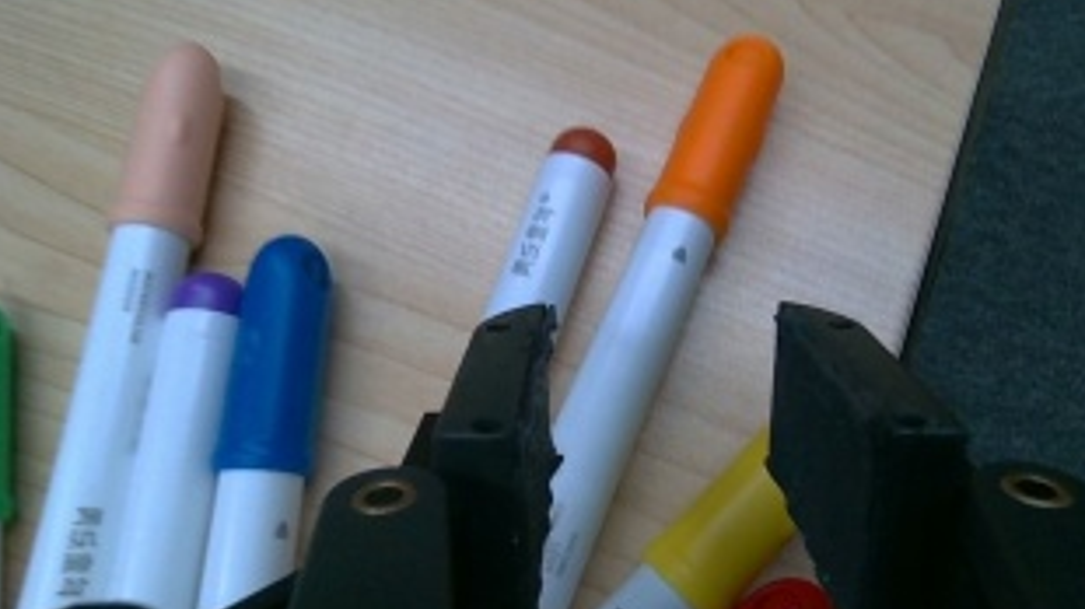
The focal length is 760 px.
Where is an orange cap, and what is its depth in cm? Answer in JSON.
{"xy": [719, 138], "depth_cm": 15.7}
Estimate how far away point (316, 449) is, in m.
0.149
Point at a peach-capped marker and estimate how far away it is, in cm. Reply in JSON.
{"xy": [173, 148], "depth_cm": 16.0}
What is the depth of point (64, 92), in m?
0.183
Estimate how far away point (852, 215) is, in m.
0.162
